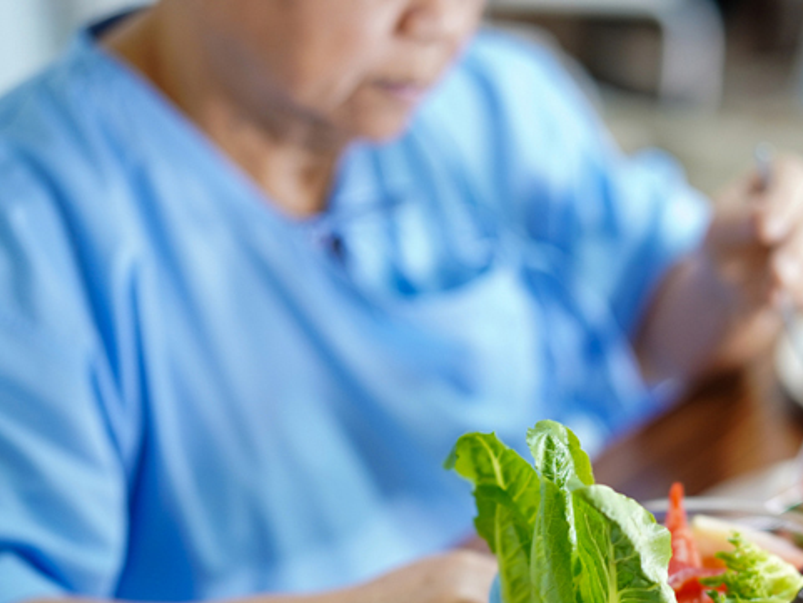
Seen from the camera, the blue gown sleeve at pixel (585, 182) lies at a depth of 135.0 centimetres.
